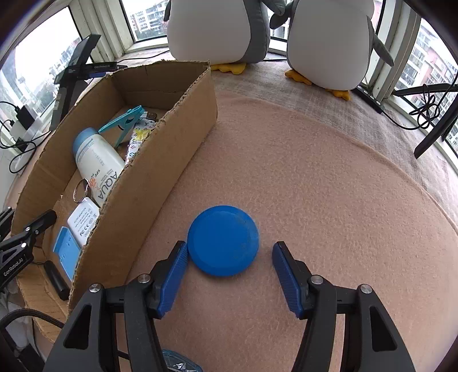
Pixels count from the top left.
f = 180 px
Q1. For a person standing where the camera is and facing the same way, which hand, right or left, is nearer to the light blue clothespin at (128, 119)?
A1. left

Q2. Looking at the front of a transparency of this image, is the blue round lid at (223, 237) on the left or right of the light blue clothespin at (128, 119)?
A2. right

